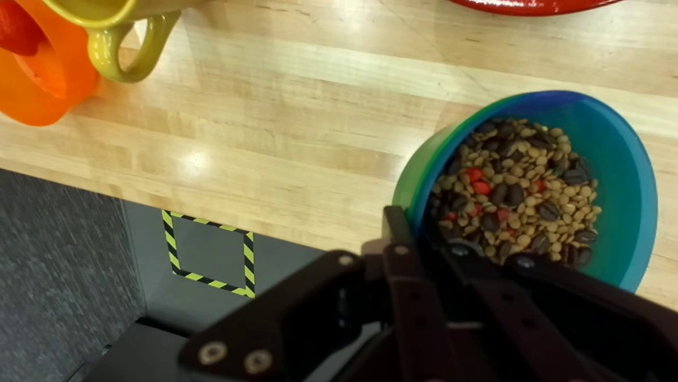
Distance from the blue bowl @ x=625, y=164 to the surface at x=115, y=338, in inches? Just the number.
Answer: 118.5
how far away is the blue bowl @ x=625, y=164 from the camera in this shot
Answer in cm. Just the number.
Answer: 18.4
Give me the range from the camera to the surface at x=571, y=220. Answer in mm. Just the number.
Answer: 203
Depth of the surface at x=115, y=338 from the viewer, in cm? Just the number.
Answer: 254.2
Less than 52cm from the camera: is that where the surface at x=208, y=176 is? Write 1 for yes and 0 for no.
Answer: 1
